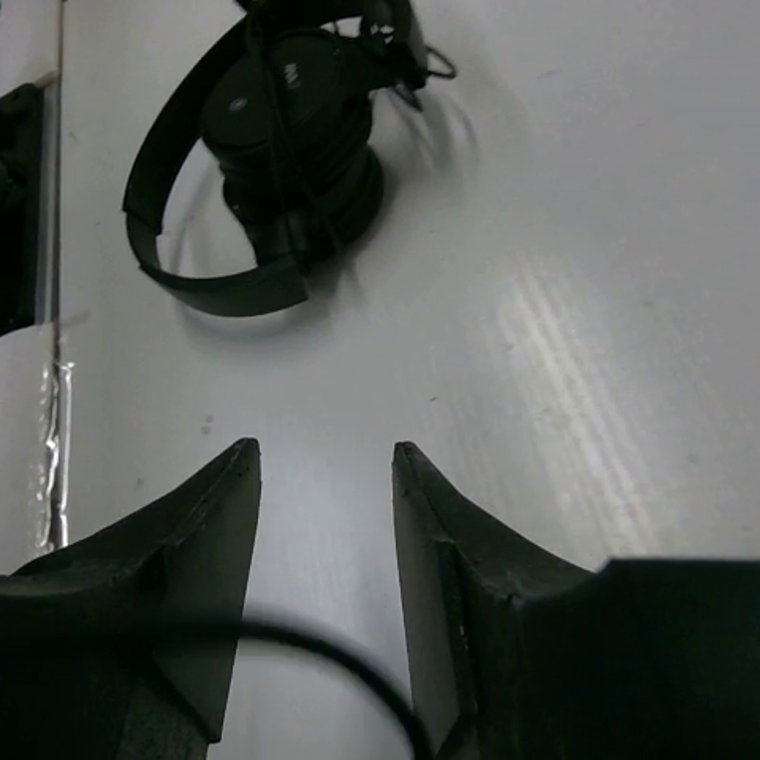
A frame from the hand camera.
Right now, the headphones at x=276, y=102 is 14.7 cm from the gripper tips.
